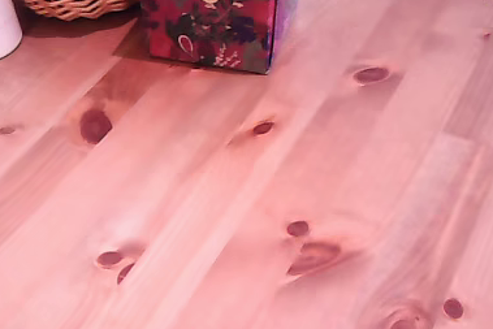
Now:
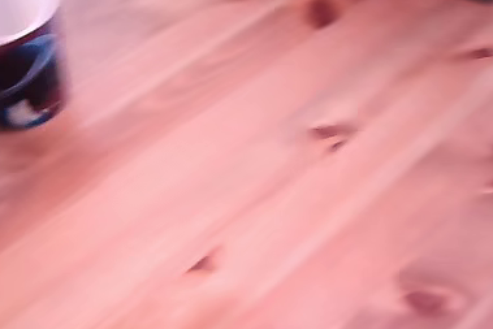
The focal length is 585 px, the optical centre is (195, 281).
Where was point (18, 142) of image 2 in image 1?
out of view
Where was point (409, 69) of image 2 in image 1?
[190, 165]
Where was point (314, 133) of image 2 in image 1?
[100, 262]
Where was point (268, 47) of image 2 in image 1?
[42, 177]
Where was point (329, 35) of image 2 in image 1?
[105, 149]
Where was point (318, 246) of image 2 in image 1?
out of view
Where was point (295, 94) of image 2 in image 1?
[76, 222]
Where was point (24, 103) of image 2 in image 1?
out of view
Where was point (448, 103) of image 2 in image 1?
[234, 192]
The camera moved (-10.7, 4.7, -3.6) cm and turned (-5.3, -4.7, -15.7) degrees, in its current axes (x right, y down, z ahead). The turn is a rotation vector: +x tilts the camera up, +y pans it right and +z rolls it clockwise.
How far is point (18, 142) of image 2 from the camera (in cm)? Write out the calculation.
In image 1: out of view, so can't triangulate
Depth by eye ≈ 42.2 cm
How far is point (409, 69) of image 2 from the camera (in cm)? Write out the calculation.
In image 1: (190, 165)
Lens distortion: small
Corrected for the turn = (190, 165) rotated by (5.3, 4.7, 15.7) degrees = (278, 117)
Parallax in x = 278 − 409 = -131 px
Pixels from centre = 278 − 195 = 83 px
Depth = (focal length × move right − pixels from centre × move ahead) / parallax = (585 × (-10.7) − 83 × (-3.6)) / (-131) = (-6259.5 − (-298.8)) / (-131) = -5960.7 / (-131) = 45.5 cm
